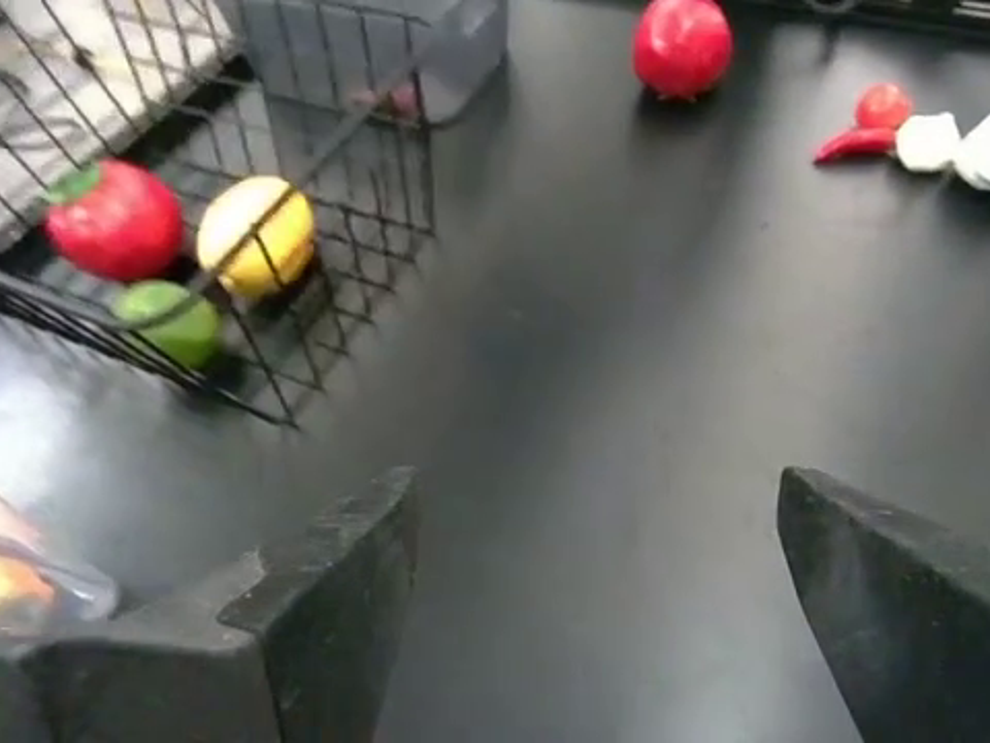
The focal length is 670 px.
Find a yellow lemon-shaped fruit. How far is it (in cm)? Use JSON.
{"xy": [250, 275], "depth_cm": 36.7}
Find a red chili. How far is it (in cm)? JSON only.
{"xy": [859, 141], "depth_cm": 43.7}
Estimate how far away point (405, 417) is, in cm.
35.0
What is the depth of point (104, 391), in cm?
37.2
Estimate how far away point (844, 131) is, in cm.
46.2
